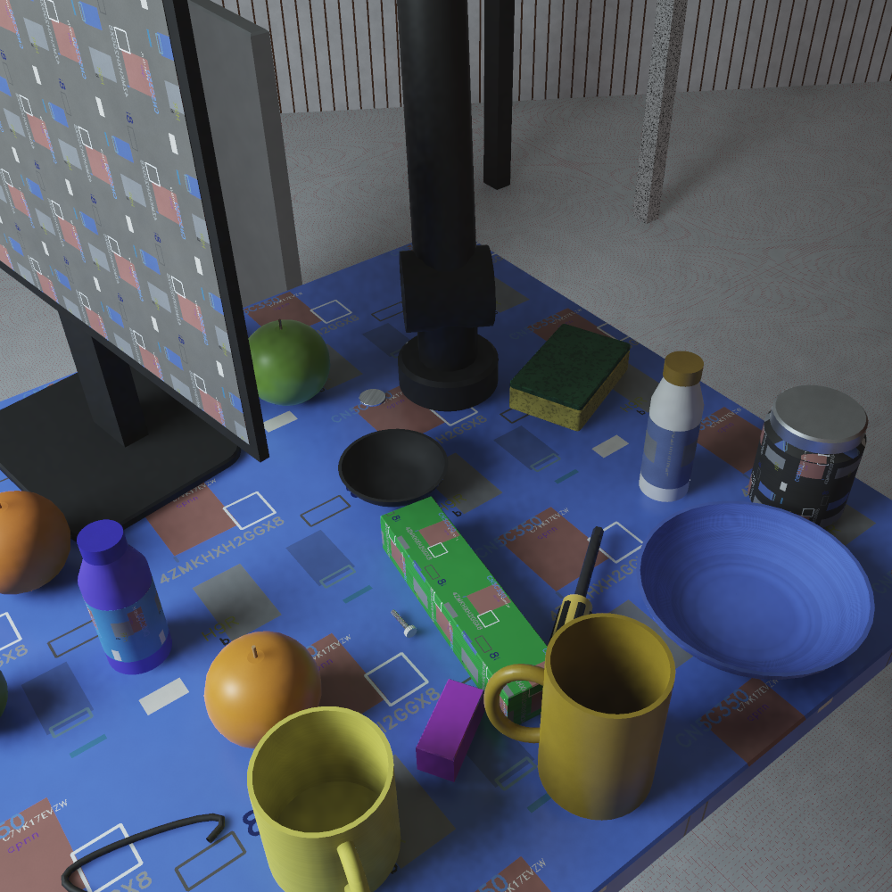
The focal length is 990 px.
Between the block @ (450, 730) and the sponge @ (569, 376), what's the distance in millimetres? Just the number.
392
Which sits in front relative to the camera, the mug @ (582, 739) or the sponge @ (569, 376)?
mug
Between the mug @ (582, 739) and the surface at (718, 719), how far is it in millimetres? Just the number.
152
